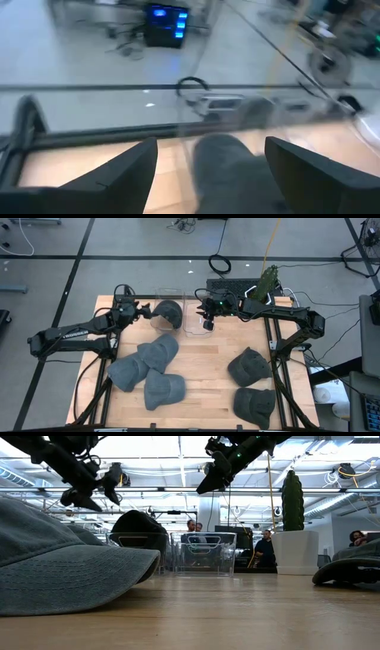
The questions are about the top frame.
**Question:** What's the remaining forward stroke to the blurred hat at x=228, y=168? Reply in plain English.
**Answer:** The approach depth from the fingertips to the blurred hat at x=228, y=168 is about 14.3 cm.

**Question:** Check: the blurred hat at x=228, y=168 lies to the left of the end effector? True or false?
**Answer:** false

